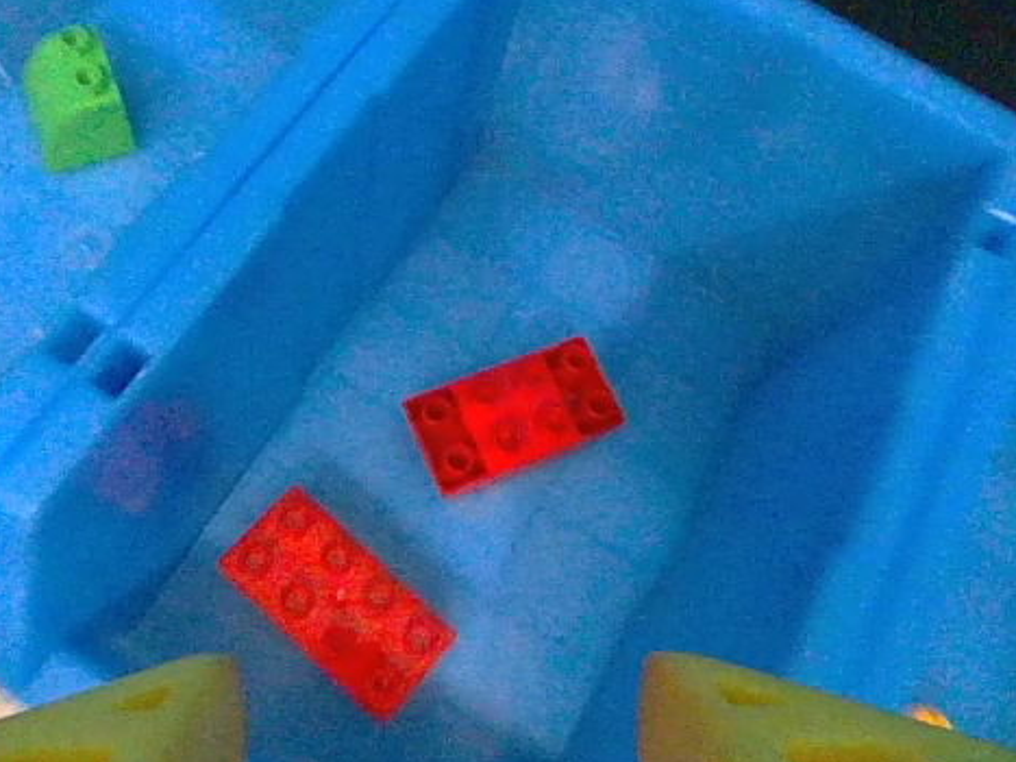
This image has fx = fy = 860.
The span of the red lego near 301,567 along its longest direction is 2.5 inches.
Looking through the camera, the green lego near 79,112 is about 10.7 inches away.
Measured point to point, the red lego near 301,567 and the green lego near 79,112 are 6.4 inches apart.
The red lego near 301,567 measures 1.2 inches across.
